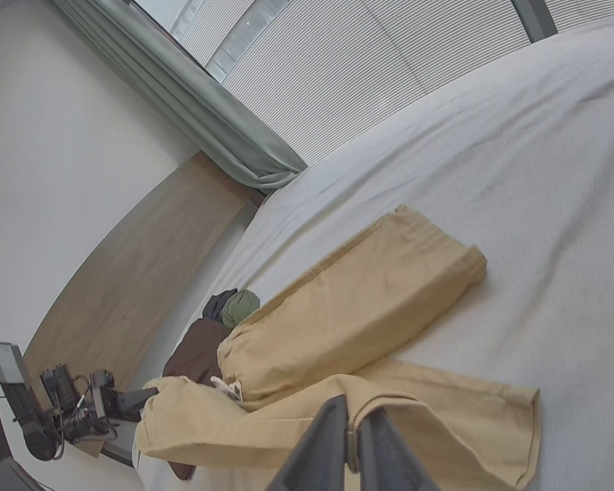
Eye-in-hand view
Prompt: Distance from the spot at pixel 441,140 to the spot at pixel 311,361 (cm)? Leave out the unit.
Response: 51.3

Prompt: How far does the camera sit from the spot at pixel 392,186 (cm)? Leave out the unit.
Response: 48.6

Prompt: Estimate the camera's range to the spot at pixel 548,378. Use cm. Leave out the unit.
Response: 11.2

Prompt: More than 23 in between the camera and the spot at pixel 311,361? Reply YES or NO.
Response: NO

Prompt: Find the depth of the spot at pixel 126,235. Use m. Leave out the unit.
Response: 0.957

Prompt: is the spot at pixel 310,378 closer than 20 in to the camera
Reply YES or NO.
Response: YES

